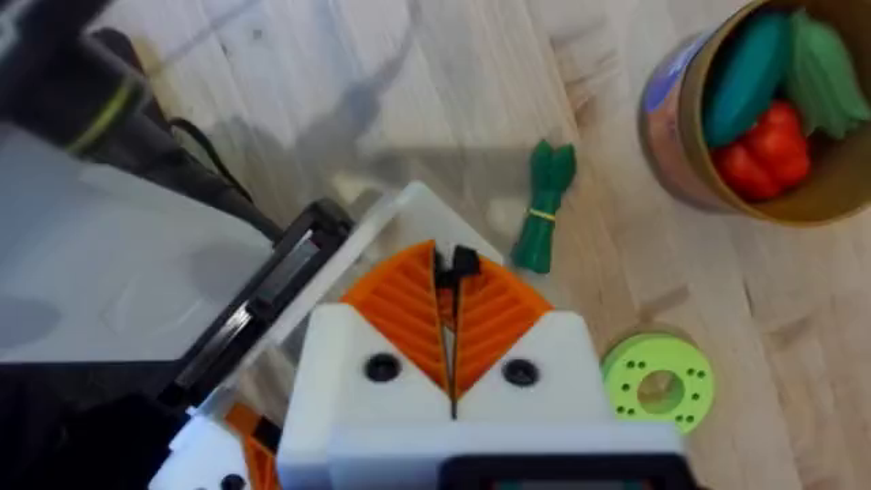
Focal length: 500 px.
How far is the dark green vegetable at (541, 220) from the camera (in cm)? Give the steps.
Real size ≈ 9.1 cm
Edge pixels: (532, 270), (556, 148)
Apparent size = sqrt((556 - 532)^2 + (270 - 148)^2) = 124 px
Distance = focal length * real size / apparent size = 500 * 9.1 / 124 = 36.7 cm
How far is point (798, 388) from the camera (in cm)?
41.5
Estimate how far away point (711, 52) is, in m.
0.276
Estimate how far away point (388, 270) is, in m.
0.178
